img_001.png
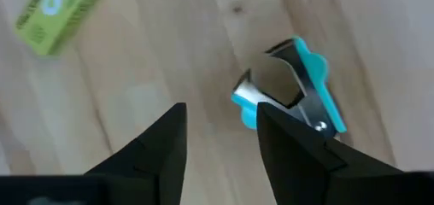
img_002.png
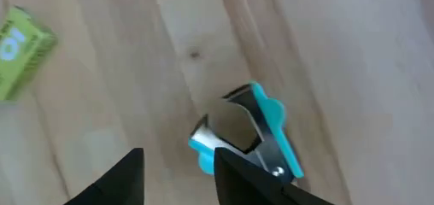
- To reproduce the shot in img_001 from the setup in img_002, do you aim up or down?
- down
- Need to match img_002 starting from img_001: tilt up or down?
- up
